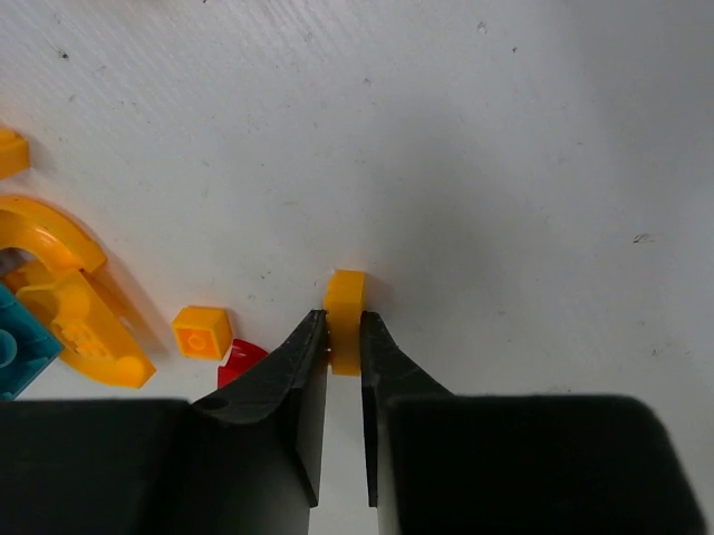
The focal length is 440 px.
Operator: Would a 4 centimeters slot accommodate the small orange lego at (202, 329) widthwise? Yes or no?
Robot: yes
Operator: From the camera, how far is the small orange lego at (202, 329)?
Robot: The depth of the small orange lego at (202, 329) is 15.0 centimeters.
